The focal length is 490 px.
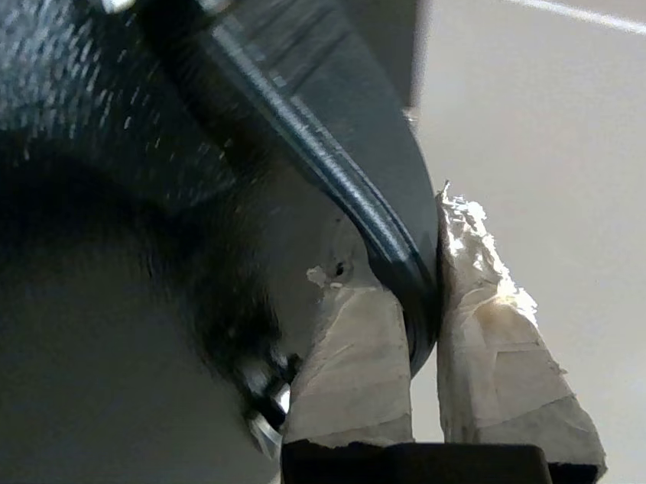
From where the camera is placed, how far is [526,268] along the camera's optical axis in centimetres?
39.2

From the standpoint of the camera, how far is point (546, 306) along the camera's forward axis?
38.3cm

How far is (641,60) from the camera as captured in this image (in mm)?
363

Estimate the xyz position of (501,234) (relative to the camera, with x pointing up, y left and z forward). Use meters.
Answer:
(0.006, -0.150, 0.402)

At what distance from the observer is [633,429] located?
0.35 meters

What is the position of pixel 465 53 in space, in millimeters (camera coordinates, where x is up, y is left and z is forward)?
(167, -126, 425)

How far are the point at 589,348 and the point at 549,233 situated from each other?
95mm

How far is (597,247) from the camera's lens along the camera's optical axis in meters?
0.37

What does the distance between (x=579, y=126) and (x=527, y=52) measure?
0.256ft

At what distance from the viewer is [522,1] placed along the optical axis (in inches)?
15.75

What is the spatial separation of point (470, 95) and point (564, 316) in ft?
0.67

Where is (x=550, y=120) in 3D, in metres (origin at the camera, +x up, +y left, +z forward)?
(0.101, -0.187, 0.391)

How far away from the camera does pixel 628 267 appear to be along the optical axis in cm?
35.9

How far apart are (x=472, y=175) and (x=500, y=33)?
0.12 m

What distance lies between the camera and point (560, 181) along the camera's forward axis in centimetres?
38.4

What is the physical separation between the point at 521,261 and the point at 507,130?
11.2cm

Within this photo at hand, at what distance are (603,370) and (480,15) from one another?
314 mm

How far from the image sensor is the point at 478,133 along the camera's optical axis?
416 millimetres
